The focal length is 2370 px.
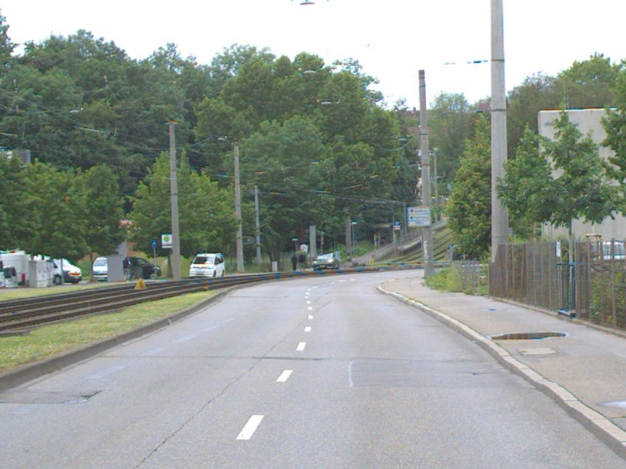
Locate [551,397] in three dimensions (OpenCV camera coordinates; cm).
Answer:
(257, 174, 2541)

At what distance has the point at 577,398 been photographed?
24829mm

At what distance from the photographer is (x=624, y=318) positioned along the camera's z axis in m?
42.6

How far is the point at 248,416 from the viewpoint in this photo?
22410mm

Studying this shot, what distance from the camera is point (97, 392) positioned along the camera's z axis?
26143 mm

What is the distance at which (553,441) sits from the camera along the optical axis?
64.4 feet

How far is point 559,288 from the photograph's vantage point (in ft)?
184

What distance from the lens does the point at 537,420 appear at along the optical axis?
21.8 metres

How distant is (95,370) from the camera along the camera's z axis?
3042cm

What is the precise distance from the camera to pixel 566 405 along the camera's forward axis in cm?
2430

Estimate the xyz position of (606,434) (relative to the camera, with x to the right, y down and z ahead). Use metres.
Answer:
(2.55, 1.73, 20.48)
